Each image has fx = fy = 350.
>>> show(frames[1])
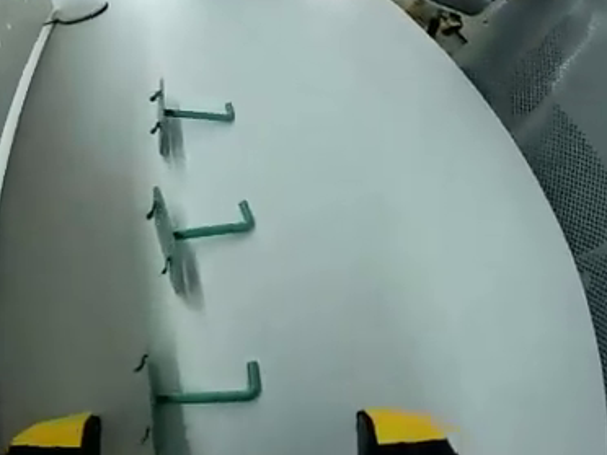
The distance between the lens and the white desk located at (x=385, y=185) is 180 mm.
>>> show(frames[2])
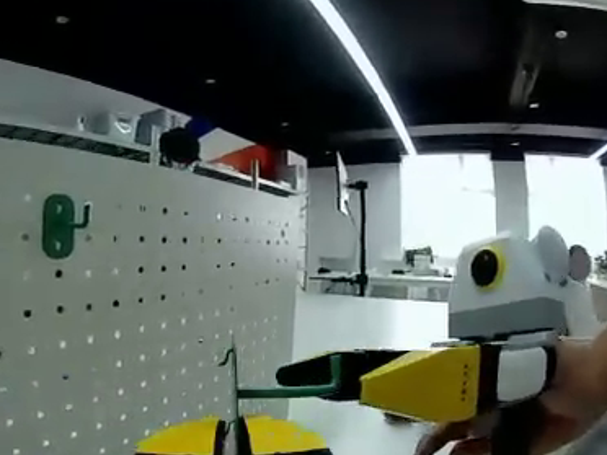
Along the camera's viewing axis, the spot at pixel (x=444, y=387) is 118 mm out.
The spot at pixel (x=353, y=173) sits 5911 mm from the camera.
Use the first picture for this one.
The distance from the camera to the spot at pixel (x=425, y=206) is 179 mm.
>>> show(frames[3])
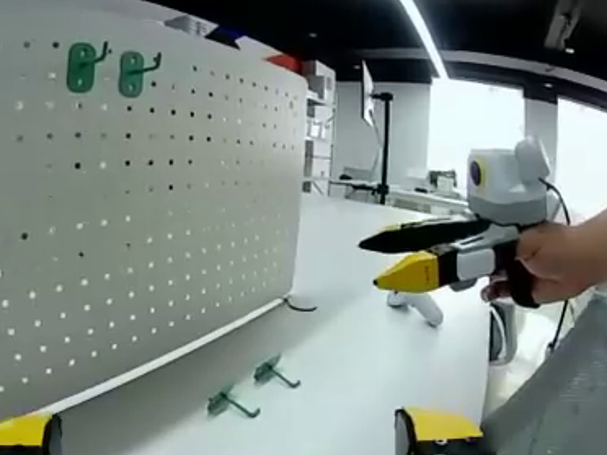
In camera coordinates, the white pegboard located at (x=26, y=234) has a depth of 203 mm.
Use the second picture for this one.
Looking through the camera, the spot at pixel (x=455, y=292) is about 217 mm away.
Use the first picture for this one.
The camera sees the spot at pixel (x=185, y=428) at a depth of 107 mm.
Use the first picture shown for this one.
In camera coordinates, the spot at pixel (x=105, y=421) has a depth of 100 mm.
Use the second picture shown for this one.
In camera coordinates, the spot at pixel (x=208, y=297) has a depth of 339 mm.
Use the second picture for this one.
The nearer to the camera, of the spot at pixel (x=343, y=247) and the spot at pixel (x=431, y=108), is the spot at pixel (x=431, y=108).
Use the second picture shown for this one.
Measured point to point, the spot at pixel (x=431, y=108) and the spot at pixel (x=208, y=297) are 4781 mm apart.
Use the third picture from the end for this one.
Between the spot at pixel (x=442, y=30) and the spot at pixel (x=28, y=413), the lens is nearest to the spot at pixel (x=28, y=413).
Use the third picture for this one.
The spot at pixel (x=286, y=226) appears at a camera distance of 545 mm.
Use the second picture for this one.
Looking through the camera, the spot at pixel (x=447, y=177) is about 5428 mm away.
